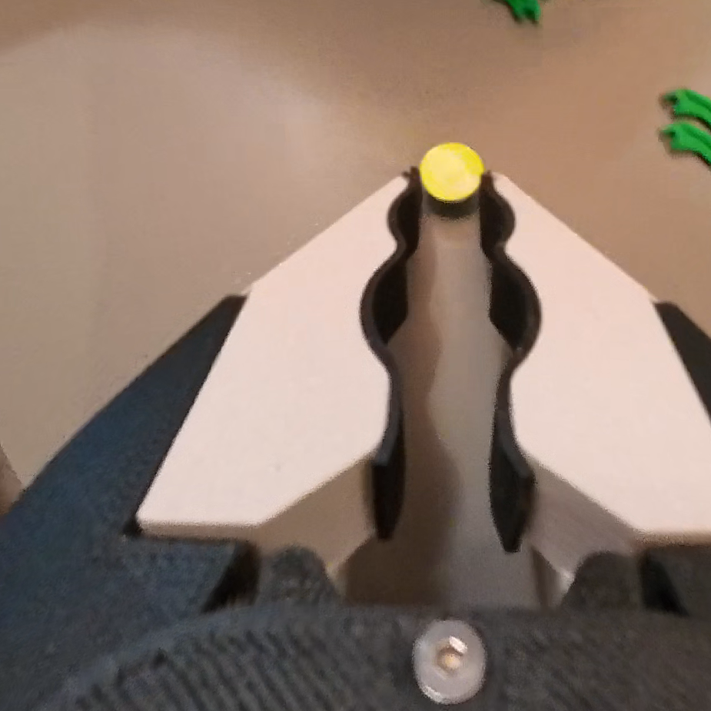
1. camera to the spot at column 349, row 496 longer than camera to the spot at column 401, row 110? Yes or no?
no
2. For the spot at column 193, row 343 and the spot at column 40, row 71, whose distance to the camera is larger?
the spot at column 40, row 71
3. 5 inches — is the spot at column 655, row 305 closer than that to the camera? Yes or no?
yes
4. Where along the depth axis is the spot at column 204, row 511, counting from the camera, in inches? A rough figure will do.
~3 inches
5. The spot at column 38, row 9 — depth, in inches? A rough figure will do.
~7 inches
